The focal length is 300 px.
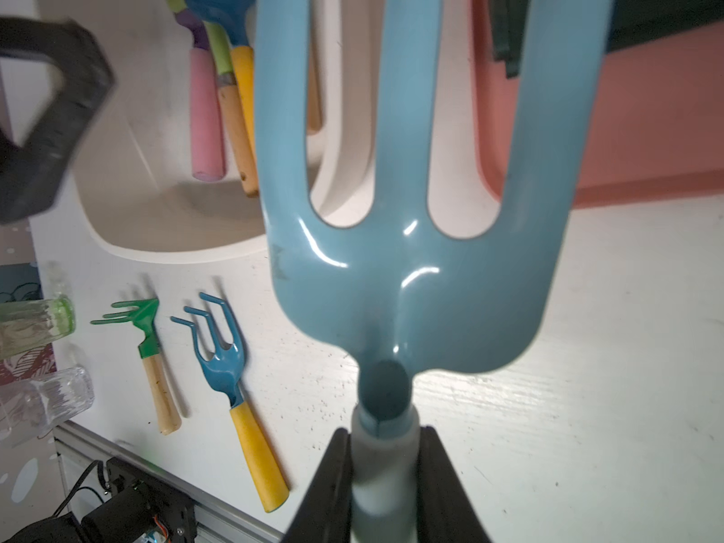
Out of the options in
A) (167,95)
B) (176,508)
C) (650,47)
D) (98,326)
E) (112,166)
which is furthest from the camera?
(98,326)

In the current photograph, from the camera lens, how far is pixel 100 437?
532 millimetres

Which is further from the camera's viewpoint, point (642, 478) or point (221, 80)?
point (221, 80)

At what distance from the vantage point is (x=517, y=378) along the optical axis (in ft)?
0.652

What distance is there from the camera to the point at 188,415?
0.395 m

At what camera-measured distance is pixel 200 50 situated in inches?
10.76

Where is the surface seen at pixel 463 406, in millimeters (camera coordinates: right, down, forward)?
(75, 92, 220)

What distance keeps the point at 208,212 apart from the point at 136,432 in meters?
0.359

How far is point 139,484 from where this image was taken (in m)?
0.456

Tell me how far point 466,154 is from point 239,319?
0.259 m

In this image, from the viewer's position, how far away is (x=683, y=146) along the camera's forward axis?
0.463ft

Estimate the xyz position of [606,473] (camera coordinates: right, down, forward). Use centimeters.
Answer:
(15.3, 11.8, 18.1)

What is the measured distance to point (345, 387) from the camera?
0.270 m

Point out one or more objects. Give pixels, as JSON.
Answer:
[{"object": "light blue three-pronged rake", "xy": [416, 283]}, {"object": "storage box", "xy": [157, 245]}]

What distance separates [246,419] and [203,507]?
19.0 cm

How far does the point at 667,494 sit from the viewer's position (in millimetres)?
168

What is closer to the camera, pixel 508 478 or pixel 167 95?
pixel 508 478

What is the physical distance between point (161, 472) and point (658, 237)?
23.61 inches
